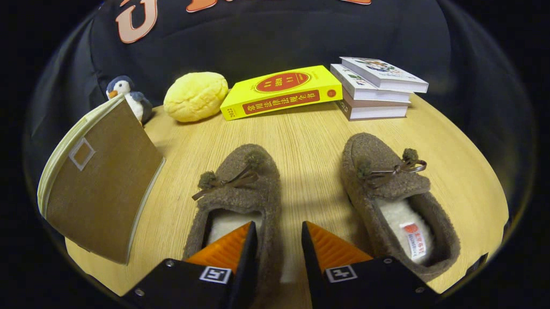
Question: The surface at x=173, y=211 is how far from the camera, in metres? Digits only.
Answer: 0.21

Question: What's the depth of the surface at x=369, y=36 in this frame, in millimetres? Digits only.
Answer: 422

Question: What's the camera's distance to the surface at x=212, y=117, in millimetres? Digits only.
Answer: 405

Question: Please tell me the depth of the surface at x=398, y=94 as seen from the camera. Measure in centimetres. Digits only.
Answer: 29

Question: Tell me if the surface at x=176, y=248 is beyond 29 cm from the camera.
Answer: no

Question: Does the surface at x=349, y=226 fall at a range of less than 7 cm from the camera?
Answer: no

